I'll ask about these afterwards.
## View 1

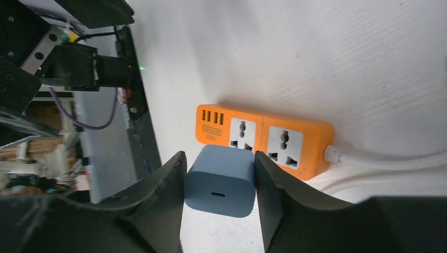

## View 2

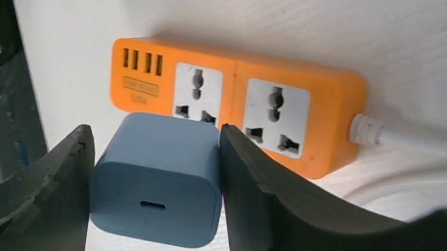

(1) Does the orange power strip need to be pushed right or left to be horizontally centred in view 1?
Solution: left
